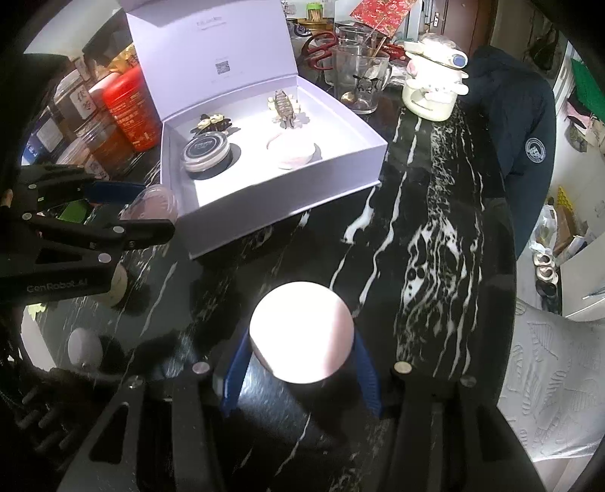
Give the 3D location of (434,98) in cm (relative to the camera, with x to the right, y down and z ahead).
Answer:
(20.9, -25.5, 24.9)

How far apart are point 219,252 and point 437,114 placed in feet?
1.327

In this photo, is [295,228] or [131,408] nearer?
[131,408]

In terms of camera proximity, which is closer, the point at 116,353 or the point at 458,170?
the point at 116,353

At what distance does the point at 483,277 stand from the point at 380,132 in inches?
9.73

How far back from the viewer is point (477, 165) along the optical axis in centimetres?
26.7

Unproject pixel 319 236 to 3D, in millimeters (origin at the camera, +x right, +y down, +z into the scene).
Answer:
(19, -25, 226)

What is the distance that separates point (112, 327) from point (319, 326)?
24.8cm

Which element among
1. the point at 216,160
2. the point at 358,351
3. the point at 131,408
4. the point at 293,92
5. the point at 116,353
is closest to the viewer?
the point at 131,408

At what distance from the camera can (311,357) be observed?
100 millimetres

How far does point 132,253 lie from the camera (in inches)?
9.24

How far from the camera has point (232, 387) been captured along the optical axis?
3.02 inches

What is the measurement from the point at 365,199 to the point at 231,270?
16.0 centimetres

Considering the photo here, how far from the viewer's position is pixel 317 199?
235 mm

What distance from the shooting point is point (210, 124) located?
0.270 metres

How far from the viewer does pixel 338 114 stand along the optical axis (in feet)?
0.831

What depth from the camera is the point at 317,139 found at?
0.935 feet
